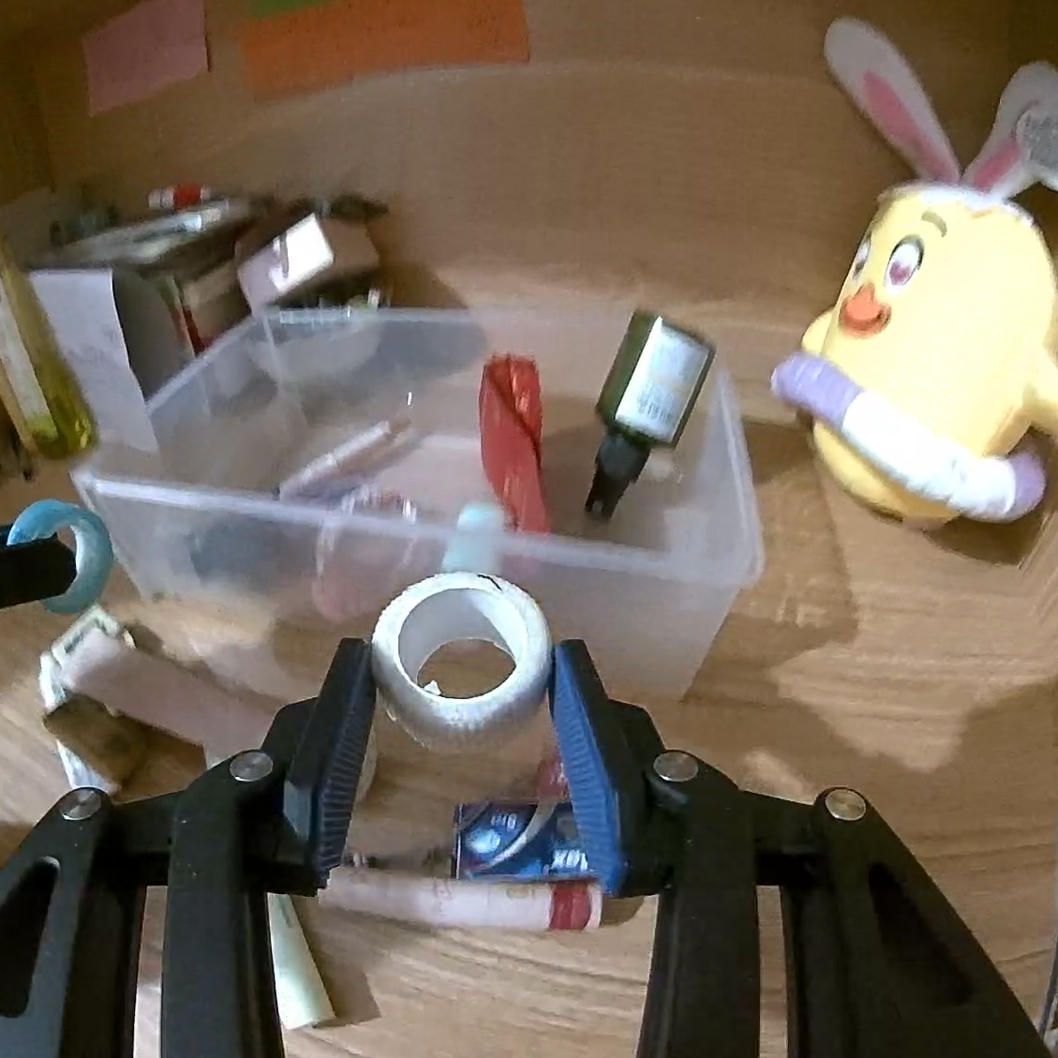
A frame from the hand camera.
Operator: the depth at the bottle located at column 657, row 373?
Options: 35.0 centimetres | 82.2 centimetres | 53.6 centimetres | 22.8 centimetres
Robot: 22.8 centimetres
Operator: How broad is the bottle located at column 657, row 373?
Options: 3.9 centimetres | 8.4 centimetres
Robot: 3.9 centimetres
